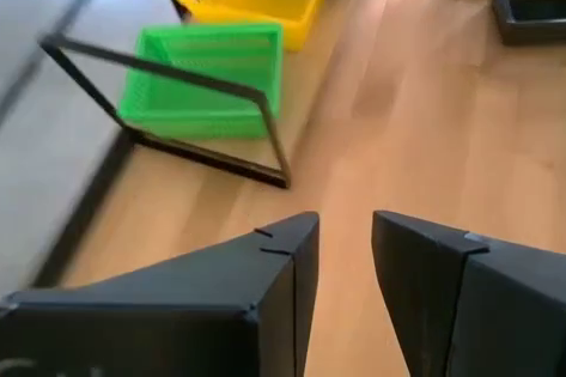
Prompt: In 3D, how far are the fingertips from the green basket at <174, 114>?
Response: 30.8 centimetres

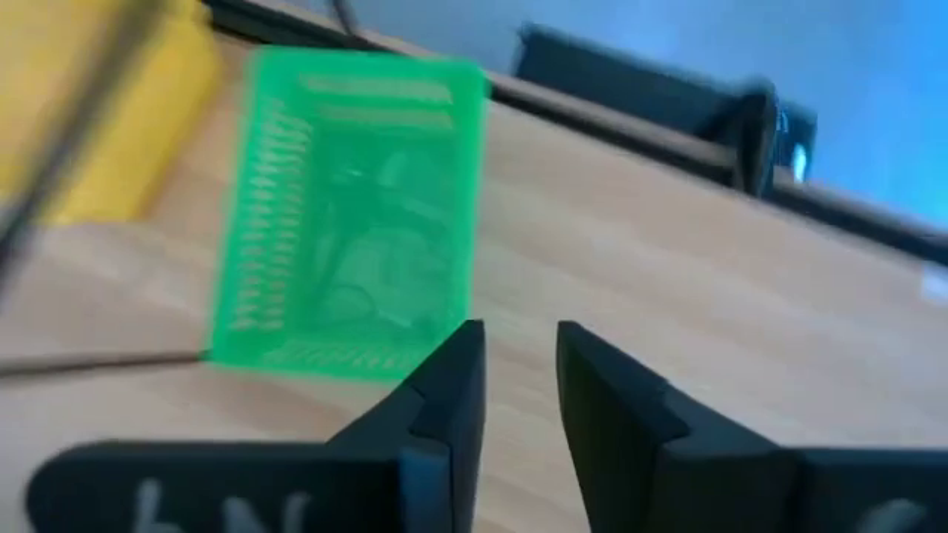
Prompt: In 3D, how far are the fingertips from the yellow basket at <54, 30>?
Response: 40.4 centimetres

